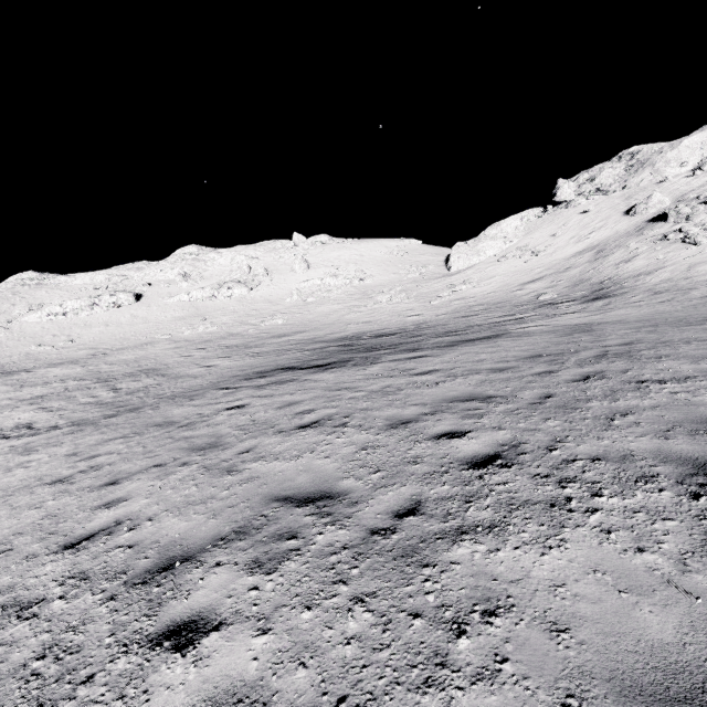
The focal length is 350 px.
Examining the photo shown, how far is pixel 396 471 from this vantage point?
16.2 feet

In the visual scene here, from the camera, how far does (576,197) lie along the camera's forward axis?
47.2m

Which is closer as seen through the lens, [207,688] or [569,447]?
[207,688]

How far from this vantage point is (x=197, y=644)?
9.43 ft

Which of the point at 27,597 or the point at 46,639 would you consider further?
the point at 27,597

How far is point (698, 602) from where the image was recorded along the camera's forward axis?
2277 millimetres

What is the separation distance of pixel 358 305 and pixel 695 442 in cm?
3819

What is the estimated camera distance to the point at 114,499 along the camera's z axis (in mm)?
6238

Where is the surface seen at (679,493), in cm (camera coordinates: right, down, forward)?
(309, 132, 334)

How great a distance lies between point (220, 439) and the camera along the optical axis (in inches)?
323

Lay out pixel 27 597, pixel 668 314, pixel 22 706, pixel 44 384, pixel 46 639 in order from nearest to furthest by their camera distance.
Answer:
1. pixel 22 706
2. pixel 46 639
3. pixel 27 597
4. pixel 668 314
5. pixel 44 384

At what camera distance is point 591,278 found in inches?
1107

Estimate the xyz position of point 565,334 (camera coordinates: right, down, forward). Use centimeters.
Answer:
(817, -75, 1365)

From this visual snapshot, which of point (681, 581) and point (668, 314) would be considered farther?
point (668, 314)

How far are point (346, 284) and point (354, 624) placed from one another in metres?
48.3

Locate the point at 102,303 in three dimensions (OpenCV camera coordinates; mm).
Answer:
(-33103, -6621, 46562)

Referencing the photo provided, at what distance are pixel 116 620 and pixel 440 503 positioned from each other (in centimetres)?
342

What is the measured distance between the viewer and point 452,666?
2.25 metres

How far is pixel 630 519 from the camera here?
124 inches

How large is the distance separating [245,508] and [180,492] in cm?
173

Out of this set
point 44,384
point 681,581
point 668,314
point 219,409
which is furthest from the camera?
point 44,384

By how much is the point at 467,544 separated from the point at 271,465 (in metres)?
3.76

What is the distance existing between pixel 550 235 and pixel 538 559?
47.7 meters
